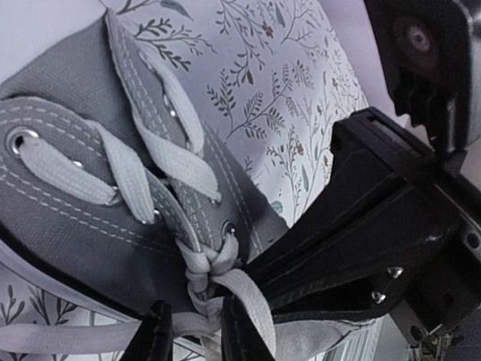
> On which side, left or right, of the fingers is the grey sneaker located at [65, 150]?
left
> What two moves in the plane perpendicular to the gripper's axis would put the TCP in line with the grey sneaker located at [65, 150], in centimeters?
3.5 centimeters left and 5.5 centimeters up
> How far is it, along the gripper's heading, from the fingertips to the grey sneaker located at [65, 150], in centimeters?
approximately 0.8 centimeters
